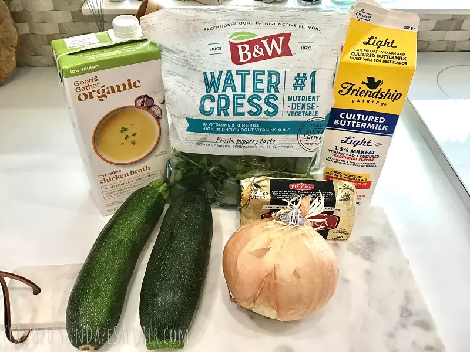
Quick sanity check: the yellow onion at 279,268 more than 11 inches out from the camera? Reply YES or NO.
YES

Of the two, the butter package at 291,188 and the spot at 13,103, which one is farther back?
the spot at 13,103

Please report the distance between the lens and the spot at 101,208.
29.4 inches

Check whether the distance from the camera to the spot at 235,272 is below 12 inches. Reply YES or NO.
NO

